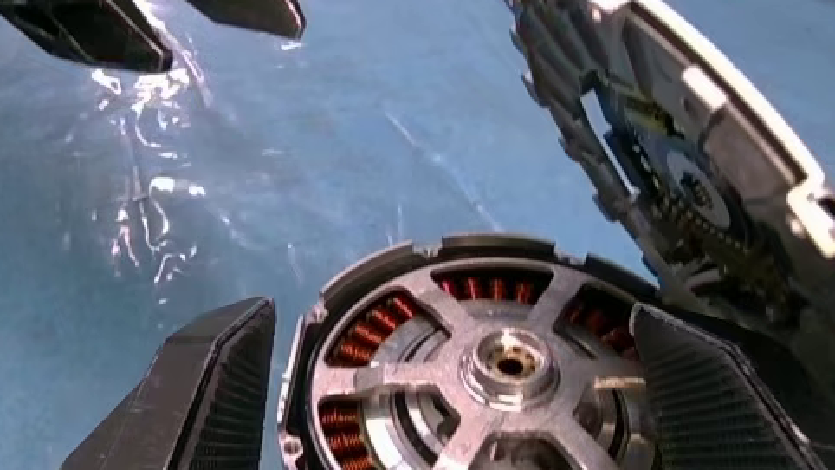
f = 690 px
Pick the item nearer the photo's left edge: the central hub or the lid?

The central hub.

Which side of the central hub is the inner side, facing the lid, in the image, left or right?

Right.

